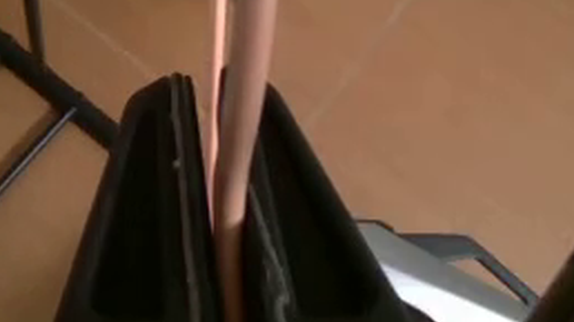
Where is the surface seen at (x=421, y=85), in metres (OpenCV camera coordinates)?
(0.241, -0.143, 1.407)

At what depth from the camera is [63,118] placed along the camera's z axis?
45.97 inches

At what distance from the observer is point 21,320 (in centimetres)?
107.3

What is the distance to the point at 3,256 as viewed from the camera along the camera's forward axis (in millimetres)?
1093

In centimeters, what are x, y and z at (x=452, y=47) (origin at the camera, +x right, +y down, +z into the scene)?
(30.6, -21.9, 144.8)

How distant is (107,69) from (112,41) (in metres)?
0.056

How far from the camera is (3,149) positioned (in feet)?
3.742

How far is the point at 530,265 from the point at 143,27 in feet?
2.578

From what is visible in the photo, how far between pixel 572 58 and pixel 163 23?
0.792m

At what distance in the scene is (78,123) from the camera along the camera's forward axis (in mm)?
1180

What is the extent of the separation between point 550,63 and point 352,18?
0.389 meters

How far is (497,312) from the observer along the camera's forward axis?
0.973 m

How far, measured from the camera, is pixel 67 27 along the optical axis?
1223 millimetres

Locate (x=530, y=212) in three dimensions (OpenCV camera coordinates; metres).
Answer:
(0.417, 0.087, 1.378)

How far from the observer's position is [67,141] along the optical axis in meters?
1.174

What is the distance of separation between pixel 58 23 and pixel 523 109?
87.0 cm

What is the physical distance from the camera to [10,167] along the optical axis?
1.132 metres
